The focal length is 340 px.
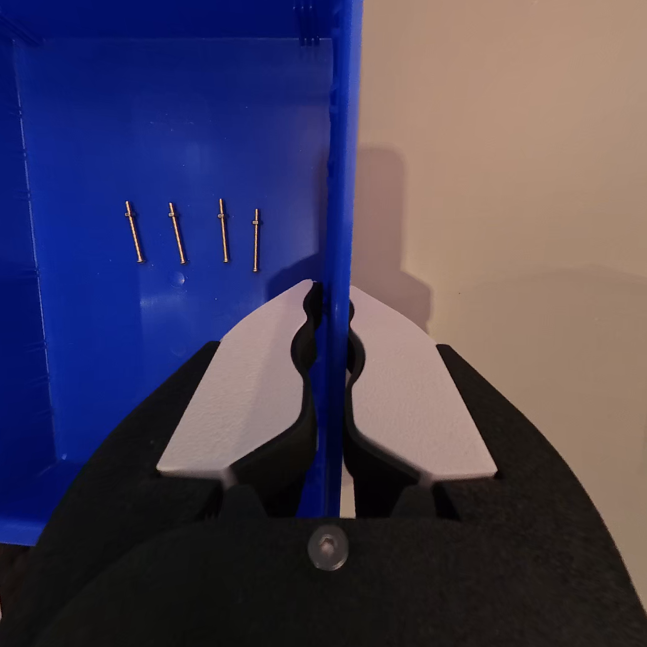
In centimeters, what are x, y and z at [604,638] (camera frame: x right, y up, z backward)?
(3.4, -3.8, -4.1)

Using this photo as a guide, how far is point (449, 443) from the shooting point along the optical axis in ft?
0.223

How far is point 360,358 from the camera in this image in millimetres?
91

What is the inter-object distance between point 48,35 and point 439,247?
0.808 ft

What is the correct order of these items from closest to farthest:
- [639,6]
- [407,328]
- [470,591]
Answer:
[470,591]
[407,328]
[639,6]

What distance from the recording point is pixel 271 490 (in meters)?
0.072

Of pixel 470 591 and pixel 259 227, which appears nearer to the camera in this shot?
pixel 470 591

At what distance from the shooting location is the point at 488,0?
0.538 feet

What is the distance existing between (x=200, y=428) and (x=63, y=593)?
0.029 meters

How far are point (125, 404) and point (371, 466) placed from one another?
8.24 inches

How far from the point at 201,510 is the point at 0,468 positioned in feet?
0.754

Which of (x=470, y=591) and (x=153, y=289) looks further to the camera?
(x=153, y=289)

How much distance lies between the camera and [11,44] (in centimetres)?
18.7

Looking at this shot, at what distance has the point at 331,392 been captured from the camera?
4.23 inches

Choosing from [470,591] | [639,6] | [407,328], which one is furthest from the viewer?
[639,6]

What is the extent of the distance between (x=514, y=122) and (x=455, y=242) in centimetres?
6.8

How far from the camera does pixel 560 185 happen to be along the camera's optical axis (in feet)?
0.580

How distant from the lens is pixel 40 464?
22.6 cm

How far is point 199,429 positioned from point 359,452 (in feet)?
0.110

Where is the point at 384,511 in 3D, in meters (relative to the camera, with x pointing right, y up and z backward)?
(0.036, -0.109, -0.198)

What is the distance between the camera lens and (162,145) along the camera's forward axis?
0.624 ft

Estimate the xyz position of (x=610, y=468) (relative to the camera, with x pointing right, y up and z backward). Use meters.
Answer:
(0.176, -0.089, -0.204)
